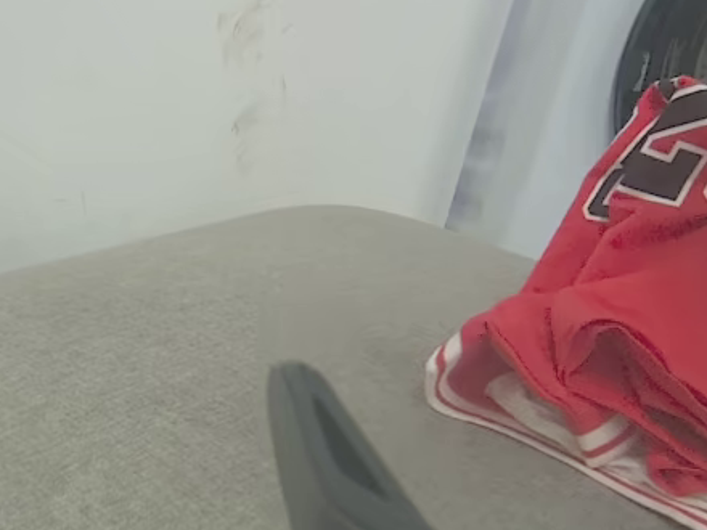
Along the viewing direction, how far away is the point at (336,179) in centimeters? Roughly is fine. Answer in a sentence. In camera coordinates, the point at (336,179) has a depth of 97 centimetres.
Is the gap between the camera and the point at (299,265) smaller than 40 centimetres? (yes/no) no
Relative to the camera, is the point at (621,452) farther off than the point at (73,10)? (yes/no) no
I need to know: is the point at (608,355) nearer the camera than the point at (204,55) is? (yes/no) yes
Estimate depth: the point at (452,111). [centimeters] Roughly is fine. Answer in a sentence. The point at (452,111) appears at a camera distance of 113 centimetres.
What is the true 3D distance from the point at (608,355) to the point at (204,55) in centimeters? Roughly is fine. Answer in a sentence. The segment joining the point at (608,355) and the point at (204,55) has a length of 51 centimetres.
